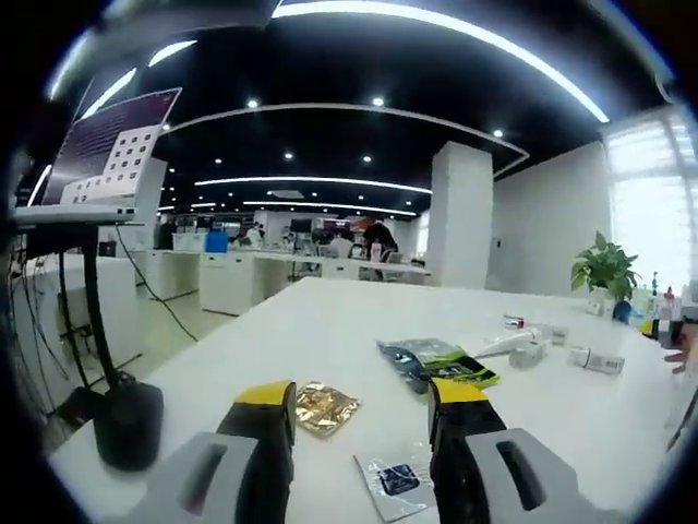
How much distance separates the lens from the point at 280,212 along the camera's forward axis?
505.8 cm

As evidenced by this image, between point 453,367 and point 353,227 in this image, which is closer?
point 453,367

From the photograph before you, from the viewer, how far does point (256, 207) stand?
16.277 feet

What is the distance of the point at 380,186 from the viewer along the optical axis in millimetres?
4861

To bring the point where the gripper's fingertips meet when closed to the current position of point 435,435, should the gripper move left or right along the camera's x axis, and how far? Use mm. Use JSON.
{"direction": "right", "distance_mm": 32}

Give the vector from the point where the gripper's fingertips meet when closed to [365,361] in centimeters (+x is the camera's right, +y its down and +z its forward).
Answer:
(1.1, 5.3, 14.6)

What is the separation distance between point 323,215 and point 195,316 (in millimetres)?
3637

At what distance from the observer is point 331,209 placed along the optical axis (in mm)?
5090

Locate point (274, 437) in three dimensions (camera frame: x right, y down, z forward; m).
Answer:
(-0.029, 0.055, 0.061)

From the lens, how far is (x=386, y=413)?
0.172 metres

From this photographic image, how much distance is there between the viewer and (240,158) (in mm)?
3729

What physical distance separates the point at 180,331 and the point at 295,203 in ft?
13.102

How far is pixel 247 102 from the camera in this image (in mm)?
2073

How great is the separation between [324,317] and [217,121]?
3829mm

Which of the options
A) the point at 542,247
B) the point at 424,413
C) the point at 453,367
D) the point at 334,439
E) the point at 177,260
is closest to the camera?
the point at 334,439

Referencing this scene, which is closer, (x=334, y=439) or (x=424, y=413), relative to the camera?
(x=334, y=439)

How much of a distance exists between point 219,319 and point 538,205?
14.009ft

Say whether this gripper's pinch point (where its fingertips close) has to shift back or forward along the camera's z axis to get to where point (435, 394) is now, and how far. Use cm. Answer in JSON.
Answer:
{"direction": "back", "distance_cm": 3.8}

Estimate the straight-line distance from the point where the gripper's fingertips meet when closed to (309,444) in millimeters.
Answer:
73

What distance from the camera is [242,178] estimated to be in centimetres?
444.5

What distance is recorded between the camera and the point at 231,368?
8.16 inches

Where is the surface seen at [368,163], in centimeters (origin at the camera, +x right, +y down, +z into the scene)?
(17.2, -210.4, 391.1)

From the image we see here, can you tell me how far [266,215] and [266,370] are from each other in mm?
5471

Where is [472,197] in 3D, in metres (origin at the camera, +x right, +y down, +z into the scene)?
(1.509, -1.059, 2.667)

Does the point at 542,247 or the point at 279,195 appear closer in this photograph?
the point at 542,247

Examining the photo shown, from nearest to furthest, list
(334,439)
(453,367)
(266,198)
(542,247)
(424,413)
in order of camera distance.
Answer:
1. (334,439)
2. (424,413)
3. (453,367)
4. (542,247)
5. (266,198)

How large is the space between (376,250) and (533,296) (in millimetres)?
2546
